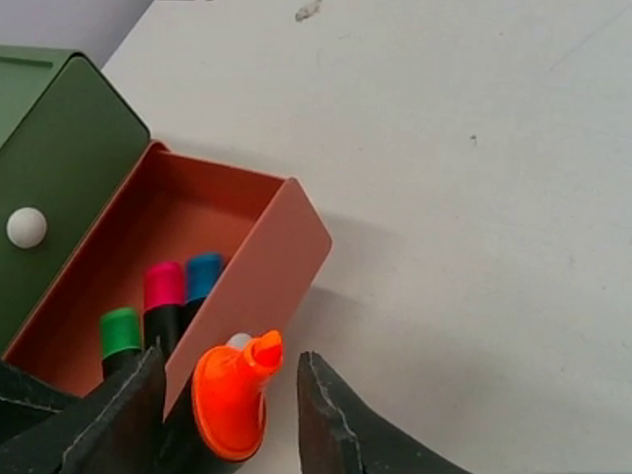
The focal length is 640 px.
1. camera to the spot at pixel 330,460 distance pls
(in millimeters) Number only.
86
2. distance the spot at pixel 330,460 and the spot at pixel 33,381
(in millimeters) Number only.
107
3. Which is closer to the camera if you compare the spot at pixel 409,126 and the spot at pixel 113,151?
spot at pixel 113,151
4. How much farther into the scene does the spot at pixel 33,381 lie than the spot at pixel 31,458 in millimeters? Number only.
81
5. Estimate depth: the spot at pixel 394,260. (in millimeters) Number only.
452
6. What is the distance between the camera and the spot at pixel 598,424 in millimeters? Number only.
341
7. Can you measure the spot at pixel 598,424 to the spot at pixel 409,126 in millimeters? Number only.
266
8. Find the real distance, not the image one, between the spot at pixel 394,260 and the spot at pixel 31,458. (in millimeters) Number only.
384
